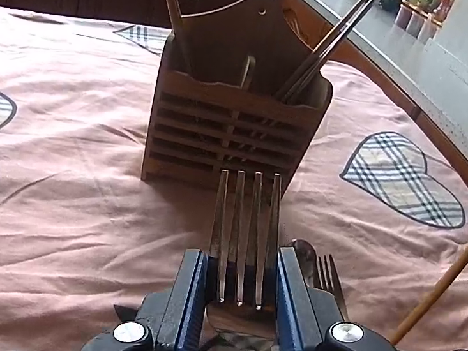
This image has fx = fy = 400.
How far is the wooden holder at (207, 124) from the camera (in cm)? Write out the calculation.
Real size ~ 14.6 cm
Edge pixels: (157, 79), (327, 106)
Size in the image = sqrt((327 - 157)**2 + (106 - 79)**2) = 172 px
Distance = focal length * real size / size in the image = 400 * 14.6 / 172 = 34.0 cm
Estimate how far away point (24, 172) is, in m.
0.320
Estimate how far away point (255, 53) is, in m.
0.360
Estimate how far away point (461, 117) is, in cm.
66.9
